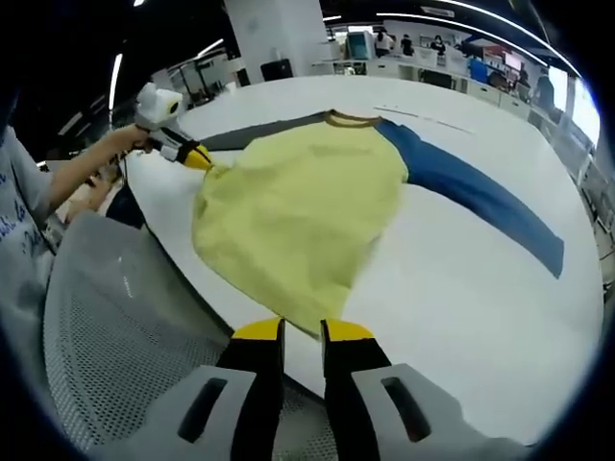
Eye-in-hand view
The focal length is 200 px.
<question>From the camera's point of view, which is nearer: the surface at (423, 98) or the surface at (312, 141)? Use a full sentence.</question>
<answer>Measured from the camera, the closer of the surface at (423, 98) and the surface at (312, 141) is the surface at (312, 141).</answer>
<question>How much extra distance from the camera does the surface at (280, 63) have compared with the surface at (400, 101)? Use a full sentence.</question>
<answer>The additional distance from the camera to the surface at (280, 63), beyond the surface at (400, 101), is 1544 mm.</answer>
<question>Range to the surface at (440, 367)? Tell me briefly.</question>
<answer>The scene depth at the surface at (440, 367) is 111 mm.</answer>
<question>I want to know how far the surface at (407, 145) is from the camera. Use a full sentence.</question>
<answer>From the lens, the surface at (407, 145) is about 301 mm away.</answer>
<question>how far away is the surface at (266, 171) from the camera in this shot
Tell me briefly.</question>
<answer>The depth of the surface at (266, 171) is 315 mm.</answer>
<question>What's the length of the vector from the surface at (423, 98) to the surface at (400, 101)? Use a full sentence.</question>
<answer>The surface at (423, 98) and the surface at (400, 101) sit about 128 mm from each other.</answer>
